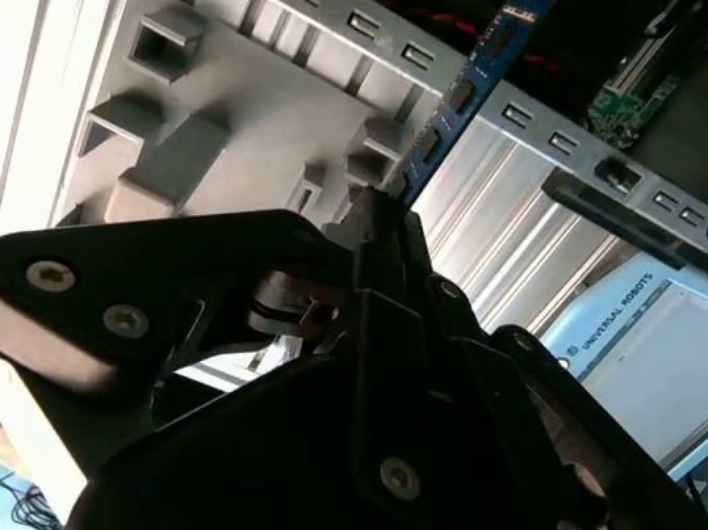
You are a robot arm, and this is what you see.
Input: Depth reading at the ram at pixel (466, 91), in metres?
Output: 0.149
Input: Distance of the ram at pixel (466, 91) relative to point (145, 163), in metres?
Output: 0.176
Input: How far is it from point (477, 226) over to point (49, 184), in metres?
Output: 0.327
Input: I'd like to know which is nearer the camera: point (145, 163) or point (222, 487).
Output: point (222, 487)
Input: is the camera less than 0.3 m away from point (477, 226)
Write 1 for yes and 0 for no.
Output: 0
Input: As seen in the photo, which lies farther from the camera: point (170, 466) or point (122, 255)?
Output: point (122, 255)
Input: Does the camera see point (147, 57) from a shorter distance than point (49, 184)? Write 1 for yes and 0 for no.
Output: 1
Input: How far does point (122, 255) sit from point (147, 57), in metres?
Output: 0.269
